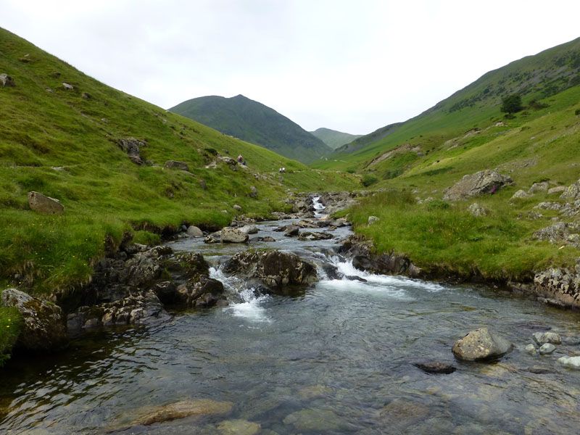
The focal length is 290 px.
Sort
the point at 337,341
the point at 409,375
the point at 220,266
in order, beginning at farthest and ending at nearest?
the point at 220,266
the point at 337,341
the point at 409,375

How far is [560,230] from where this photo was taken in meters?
20.1

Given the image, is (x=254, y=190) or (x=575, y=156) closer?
(x=575, y=156)

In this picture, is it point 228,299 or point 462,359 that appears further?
point 228,299

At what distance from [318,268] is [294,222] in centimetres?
2308

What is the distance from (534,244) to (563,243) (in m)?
1.41

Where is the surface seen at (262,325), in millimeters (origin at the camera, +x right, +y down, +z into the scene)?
(-1363, 5398, 14742)

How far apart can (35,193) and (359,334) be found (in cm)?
2466

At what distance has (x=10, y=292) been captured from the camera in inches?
444

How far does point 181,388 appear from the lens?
30.9ft

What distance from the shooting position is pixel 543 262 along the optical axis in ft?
56.5

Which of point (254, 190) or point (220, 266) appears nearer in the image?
point (220, 266)

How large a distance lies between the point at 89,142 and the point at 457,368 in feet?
199

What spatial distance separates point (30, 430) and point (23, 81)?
8158 centimetres

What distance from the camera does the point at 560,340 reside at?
11492 mm

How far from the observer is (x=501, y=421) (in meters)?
7.73

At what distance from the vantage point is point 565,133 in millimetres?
54469

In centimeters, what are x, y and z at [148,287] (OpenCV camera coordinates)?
(-846, 418, 1755)

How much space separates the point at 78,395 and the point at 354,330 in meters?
10.7

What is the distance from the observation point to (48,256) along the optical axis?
15211 mm

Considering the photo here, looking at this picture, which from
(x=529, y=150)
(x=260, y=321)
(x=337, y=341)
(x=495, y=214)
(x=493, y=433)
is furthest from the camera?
(x=529, y=150)

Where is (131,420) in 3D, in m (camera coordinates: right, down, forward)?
(-4.28, 5.49, 7.94)

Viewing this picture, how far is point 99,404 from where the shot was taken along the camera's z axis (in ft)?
28.1
